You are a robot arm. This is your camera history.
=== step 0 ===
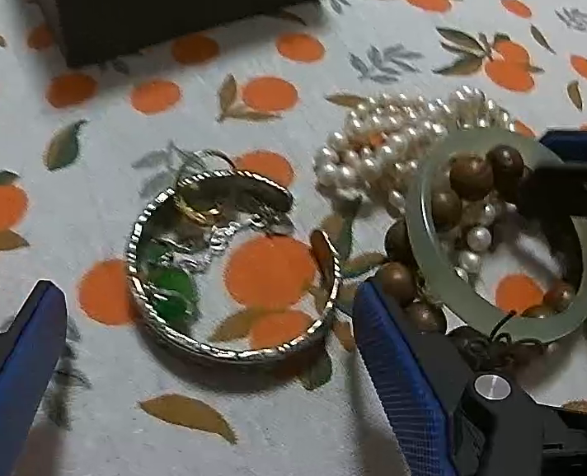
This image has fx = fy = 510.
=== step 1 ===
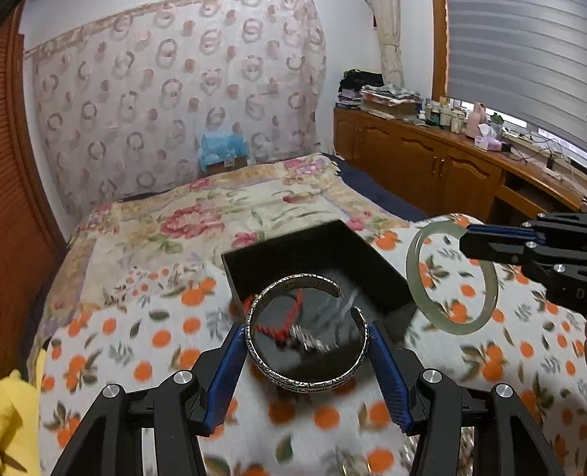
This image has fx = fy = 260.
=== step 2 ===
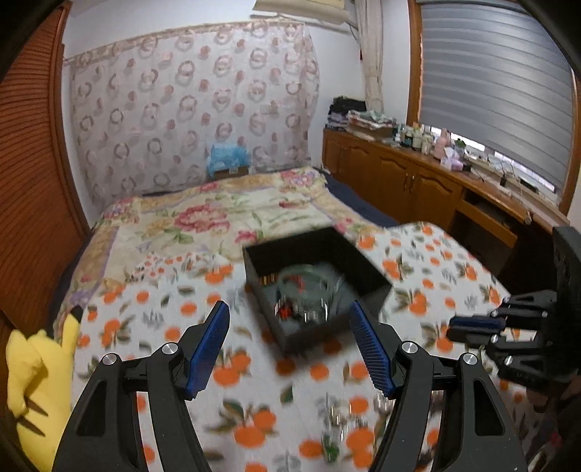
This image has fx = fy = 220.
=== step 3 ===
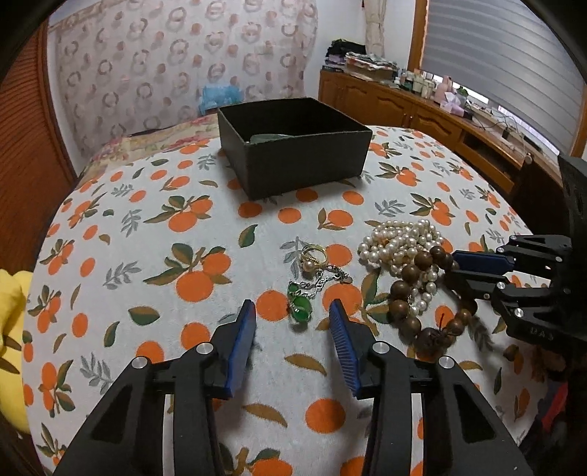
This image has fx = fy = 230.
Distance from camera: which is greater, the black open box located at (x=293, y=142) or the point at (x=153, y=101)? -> point at (x=153, y=101)
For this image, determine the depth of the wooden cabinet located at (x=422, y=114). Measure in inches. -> 41.3
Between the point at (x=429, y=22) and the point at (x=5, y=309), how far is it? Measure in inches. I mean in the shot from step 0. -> 8.9
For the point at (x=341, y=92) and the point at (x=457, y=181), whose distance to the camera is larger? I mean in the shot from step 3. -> point at (x=341, y=92)
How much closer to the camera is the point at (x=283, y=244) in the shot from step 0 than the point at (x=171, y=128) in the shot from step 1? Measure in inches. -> 58.6
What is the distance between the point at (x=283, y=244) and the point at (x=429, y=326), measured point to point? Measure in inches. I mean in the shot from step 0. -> 2.0
